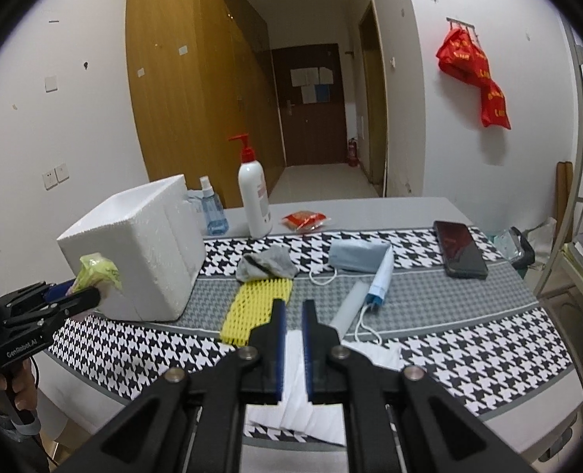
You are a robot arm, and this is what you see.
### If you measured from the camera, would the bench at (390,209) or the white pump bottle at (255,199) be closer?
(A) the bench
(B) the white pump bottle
(B)

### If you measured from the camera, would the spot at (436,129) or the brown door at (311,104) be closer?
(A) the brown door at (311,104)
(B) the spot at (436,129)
(B)

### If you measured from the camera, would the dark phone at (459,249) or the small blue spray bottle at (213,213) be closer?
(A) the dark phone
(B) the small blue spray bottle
(A)

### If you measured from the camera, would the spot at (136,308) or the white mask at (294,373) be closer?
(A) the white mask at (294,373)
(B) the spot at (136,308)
(A)

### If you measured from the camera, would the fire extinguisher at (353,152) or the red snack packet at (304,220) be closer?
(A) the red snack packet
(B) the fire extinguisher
(A)

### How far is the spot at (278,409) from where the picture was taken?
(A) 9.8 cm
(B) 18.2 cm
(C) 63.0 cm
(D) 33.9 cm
(B)

